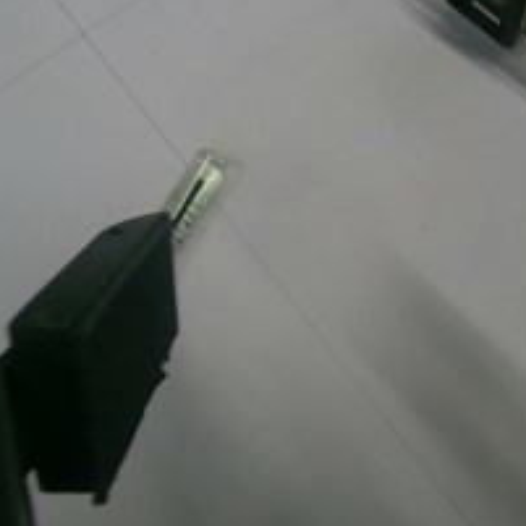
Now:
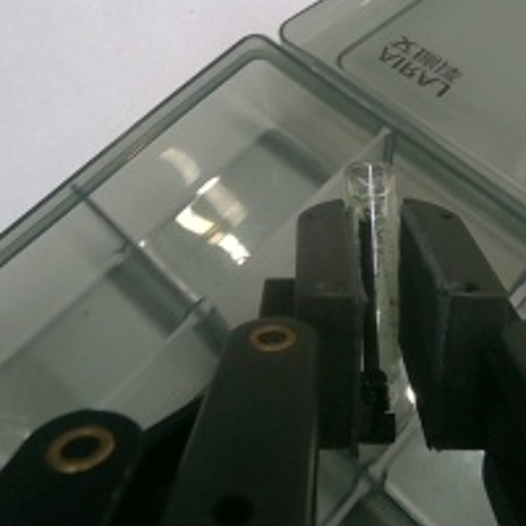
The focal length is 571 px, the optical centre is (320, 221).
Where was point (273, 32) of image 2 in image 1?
out of view
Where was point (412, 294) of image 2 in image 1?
on the gripper
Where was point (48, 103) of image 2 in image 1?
out of view
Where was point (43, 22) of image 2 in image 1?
out of view
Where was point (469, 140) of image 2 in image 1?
out of view
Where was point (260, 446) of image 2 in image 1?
on the gripper
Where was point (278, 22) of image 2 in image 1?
out of view
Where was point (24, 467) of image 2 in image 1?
on the gripper
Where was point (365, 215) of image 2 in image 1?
moved
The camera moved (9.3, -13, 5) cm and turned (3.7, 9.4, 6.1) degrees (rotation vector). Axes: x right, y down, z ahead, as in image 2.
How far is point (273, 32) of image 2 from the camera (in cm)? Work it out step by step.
Match in image 1: out of view, so can't triangulate
Estimated depth ≈ 21.4 cm
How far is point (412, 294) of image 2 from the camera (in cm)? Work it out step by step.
Match in image 1: it moves with the camera, so can't triangulate
Estimated depth ≈ 8.8 cm
